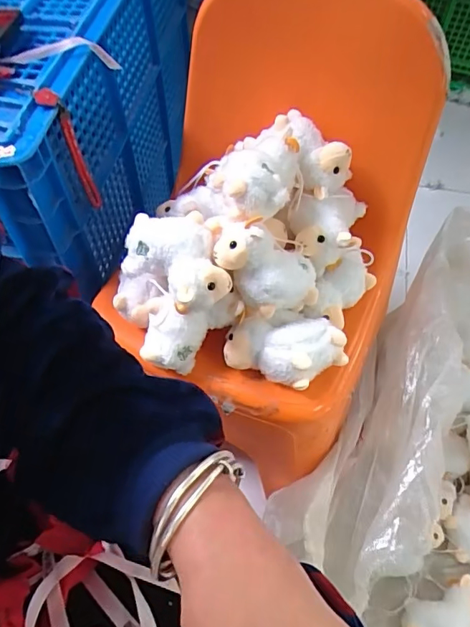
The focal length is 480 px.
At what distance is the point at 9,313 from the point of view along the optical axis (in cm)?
29.5

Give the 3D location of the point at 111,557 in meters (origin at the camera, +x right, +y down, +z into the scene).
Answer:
(-0.081, 0.160, 0.318)

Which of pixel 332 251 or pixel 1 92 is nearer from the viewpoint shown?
pixel 1 92

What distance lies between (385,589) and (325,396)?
1.194 ft

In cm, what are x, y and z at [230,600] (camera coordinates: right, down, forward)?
(-0.2, 12.1, 20.5)

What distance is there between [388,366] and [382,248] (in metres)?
0.187

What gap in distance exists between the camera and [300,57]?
28.94 inches

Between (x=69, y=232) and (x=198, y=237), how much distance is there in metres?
0.189

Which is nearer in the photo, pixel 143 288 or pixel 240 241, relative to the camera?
pixel 240 241

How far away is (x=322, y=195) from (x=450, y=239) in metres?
0.362

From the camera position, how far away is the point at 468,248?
2.628 feet

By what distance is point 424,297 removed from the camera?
0.702m

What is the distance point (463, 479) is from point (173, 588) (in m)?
0.589

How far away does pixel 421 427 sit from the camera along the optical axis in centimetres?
58.9

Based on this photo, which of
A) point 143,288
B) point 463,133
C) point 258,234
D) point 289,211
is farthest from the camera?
point 463,133

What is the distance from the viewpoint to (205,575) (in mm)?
210

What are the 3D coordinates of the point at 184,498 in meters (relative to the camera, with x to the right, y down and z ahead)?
(-0.024, 0.088, 0.229)

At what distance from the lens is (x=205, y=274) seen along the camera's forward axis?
456mm

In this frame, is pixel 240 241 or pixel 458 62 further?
pixel 458 62

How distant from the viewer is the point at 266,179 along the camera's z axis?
1.515 ft

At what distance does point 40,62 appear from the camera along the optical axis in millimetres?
509

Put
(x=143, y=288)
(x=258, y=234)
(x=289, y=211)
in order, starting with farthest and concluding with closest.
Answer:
1. (x=289, y=211)
2. (x=143, y=288)
3. (x=258, y=234)

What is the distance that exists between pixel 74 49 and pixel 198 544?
1.681 ft
